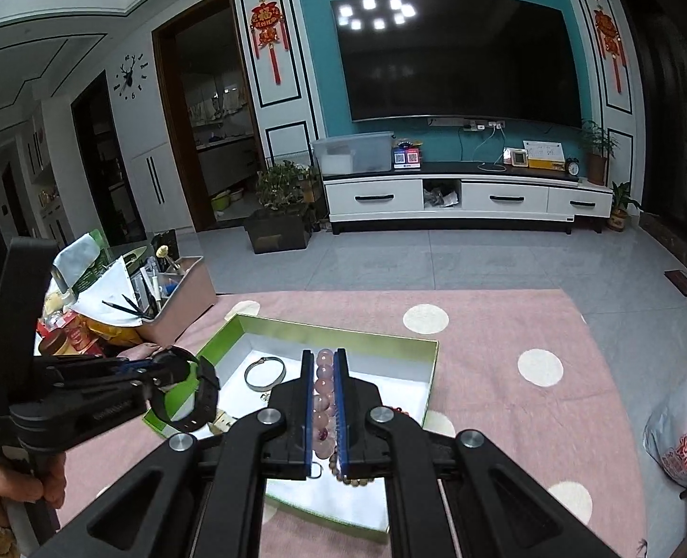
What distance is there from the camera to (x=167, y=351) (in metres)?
0.19

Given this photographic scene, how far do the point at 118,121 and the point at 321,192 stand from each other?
237.3 centimetres

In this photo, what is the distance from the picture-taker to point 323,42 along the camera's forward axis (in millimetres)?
1486

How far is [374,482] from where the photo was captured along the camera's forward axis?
0.23 metres

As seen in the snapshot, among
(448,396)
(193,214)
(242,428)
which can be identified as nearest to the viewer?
(242,428)

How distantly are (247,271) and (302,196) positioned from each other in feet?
2.14

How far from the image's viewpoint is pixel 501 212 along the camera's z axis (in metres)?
1.59

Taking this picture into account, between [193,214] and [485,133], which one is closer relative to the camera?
[485,133]

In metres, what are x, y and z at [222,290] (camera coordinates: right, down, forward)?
(-0.664, 0.061, 1.511)

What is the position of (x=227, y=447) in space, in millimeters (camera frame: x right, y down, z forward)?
(-28, 42, 60)

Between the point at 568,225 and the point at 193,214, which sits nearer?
the point at 568,225

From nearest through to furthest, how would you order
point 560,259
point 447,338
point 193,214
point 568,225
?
point 447,338
point 560,259
point 568,225
point 193,214

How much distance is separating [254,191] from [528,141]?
3.17 m

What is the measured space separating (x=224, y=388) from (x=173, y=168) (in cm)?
258.8

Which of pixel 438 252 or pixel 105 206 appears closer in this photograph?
pixel 438 252

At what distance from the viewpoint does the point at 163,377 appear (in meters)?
0.17

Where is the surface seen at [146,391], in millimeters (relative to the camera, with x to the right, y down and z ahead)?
(-121, 70, 141)

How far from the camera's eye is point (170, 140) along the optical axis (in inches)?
81.20

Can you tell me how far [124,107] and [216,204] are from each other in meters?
1.57

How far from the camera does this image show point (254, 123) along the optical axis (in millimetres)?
1883

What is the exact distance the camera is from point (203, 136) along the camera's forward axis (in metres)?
3.22

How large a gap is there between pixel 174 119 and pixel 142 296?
7.891 ft

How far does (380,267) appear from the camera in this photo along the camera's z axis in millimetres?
1493
